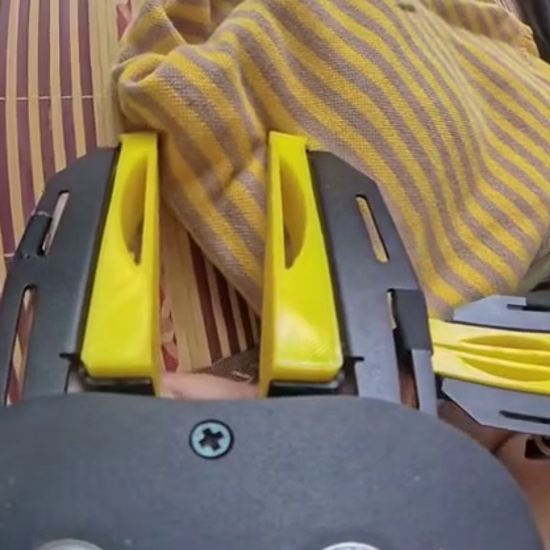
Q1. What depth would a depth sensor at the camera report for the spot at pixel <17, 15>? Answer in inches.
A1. 4.6 in

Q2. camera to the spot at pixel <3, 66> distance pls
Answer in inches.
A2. 4.6 in

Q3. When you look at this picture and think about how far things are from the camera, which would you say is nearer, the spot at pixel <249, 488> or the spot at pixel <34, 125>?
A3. the spot at pixel <249, 488>

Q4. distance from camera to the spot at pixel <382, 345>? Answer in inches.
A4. 3.1 in

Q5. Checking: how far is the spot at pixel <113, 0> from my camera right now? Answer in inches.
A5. 5.5 in

